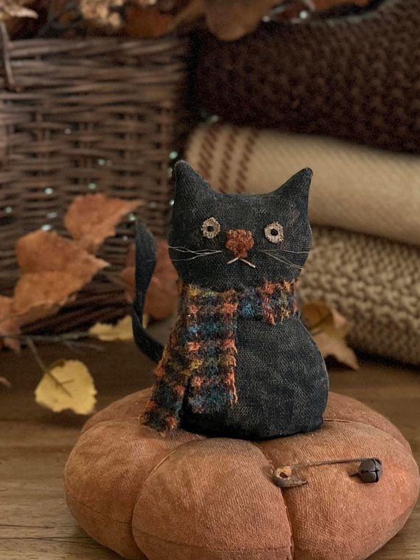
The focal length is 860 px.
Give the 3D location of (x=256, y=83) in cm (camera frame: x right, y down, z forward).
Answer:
(4, -16, 72)

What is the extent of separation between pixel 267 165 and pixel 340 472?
39cm

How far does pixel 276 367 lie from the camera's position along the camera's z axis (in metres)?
0.45

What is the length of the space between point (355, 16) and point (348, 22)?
0.02 m

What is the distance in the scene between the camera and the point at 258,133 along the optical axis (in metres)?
0.77

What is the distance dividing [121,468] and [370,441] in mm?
131

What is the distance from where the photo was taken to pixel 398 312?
2.31 ft

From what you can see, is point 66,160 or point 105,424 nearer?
point 105,424

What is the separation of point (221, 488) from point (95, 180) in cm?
39

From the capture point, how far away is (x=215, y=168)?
2.58 ft

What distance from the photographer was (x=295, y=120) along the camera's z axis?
0.73 metres

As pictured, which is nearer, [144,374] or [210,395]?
[210,395]

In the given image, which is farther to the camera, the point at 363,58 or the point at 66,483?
the point at 363,58

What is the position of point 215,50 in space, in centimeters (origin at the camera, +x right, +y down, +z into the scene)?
(1, -20, 74)

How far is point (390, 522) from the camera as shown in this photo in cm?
42

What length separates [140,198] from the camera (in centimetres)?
76

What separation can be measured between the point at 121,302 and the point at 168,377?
344 millimetres

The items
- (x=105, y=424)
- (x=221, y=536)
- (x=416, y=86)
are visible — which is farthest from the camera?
(x=416, y=86)

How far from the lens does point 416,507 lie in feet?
1.63

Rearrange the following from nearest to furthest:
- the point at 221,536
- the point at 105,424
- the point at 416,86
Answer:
the point at 221,536 < the point at 105,424 < the point at 416,86

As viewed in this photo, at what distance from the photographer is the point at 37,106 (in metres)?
0.69

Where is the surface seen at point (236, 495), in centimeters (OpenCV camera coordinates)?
(1, 10, 40)

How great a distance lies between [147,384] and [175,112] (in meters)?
0.25
